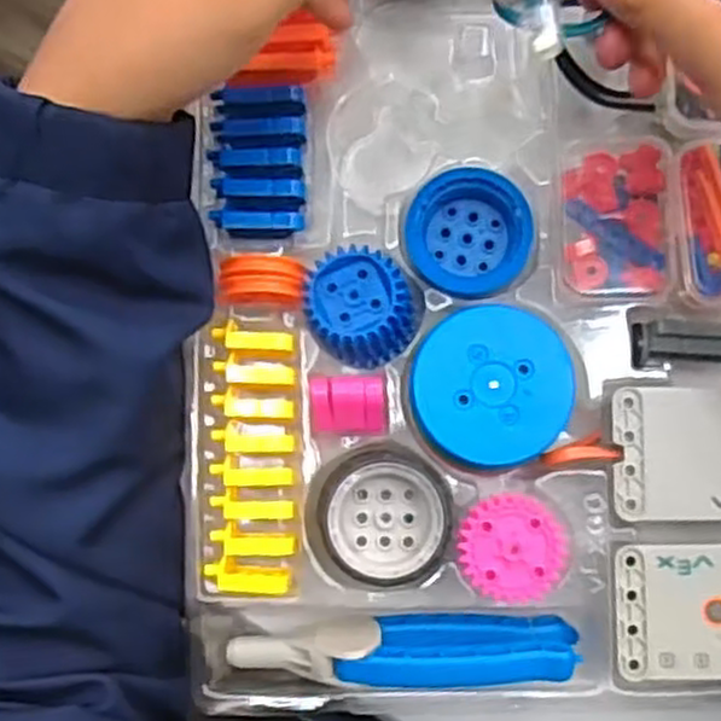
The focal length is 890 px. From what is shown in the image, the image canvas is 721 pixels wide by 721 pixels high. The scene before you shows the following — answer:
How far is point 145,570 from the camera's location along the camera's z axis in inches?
12.81

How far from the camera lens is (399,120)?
0.393 meters

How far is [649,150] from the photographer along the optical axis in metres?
0.353

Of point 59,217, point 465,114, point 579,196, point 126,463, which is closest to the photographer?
point 59,217

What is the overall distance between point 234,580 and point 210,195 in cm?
15.0

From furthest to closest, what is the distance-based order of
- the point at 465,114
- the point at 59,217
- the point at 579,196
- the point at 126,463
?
the point at 465,114, the point at 579,196, the point at 126,463, the point at 59,217

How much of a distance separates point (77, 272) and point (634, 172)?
0.213 m

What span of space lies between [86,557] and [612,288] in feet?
0.724

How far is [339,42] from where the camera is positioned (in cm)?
36.5

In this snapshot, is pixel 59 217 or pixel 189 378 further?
pixel 189 378

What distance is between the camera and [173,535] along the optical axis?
33.4cm

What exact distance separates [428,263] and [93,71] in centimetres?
13.8

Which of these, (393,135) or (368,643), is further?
(393,135)

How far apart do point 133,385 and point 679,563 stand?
20.8 cm

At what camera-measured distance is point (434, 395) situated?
334mm

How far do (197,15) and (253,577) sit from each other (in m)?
0.195

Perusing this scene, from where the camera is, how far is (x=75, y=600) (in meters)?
0.312

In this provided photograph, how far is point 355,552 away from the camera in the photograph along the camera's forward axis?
0.339 m

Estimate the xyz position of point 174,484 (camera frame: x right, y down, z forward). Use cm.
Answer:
(-7.0, 4.7, 33.8)

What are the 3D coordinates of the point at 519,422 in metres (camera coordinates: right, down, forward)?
(0.060, 0.023, 0.334)

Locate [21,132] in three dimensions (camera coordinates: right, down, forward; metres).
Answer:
(-0.101, -0.067, 0.275)

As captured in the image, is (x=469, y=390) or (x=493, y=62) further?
(x=493, y=62)

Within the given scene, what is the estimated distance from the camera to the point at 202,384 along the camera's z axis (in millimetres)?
341
